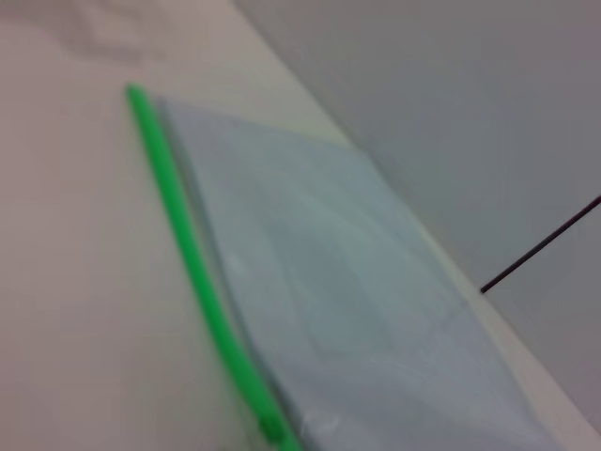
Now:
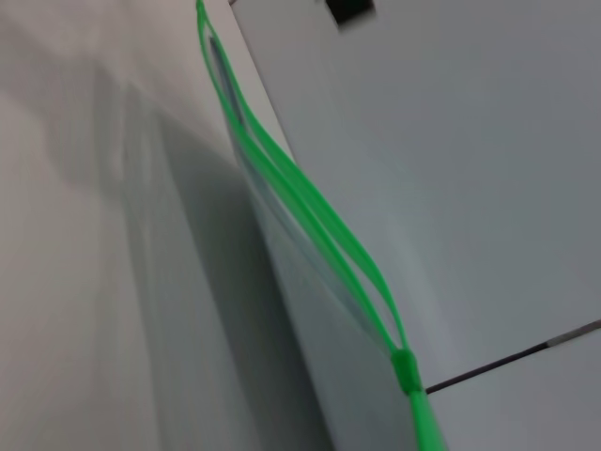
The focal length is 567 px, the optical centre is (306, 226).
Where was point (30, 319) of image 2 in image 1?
[148, 293]
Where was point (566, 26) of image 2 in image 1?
out of view
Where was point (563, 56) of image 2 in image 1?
out of view
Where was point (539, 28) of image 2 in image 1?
out of view
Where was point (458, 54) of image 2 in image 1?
out of view
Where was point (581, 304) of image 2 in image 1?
out of view
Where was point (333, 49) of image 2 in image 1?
out of view
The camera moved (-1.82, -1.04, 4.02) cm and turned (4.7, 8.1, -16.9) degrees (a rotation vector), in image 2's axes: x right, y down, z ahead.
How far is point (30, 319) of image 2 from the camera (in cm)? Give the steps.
Match in image 1: (148, 293)
Lens distortion: small
Corrected for the turn = (148, 293) rotated by (-4.7, -8.1, 16.9) degrees = (36, 280)
Shift in y = 280 - 319 = -39 px
Pixels from centre = 280 - 226 = 54 px
Depth = (focal length * move down - pixels from centre * move ahead) / shift = (567 * (-1.04) - 54 * 4.02) / (-39) = (-589.68 - 217.08) / (-39) = -806.76 / (-39) = 20.7 cm
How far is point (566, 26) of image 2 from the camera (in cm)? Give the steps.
Match in image 1: out of view, so can't triangulate
Depth ≈ 41.7 cm
